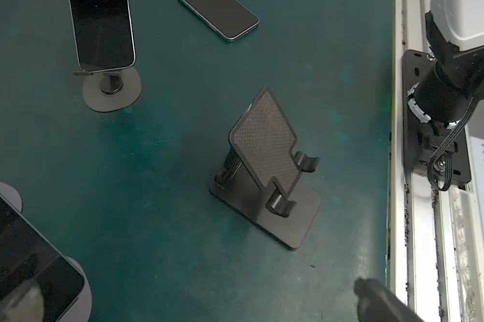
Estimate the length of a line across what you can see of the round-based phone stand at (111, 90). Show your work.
Physical size ~ 8.1 cm
Endpoints: (83, 95), (141, 85)
Apparent size = sqrt((141 - 83)**2 + (95 - 85)**2) = 59 px
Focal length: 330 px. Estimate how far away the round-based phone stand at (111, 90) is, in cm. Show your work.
Distance = focal length * physical size / apparent size = 330 * 8.1 / 59 = 45.3 cm
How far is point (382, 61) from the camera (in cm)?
48.8
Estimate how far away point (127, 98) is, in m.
0.448
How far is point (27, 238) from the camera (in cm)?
23.2
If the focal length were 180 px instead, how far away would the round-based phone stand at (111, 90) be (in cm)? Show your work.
Distance = focal length * physical size / apparent size = 180 * 8.1 / 59 = 24.7 cm
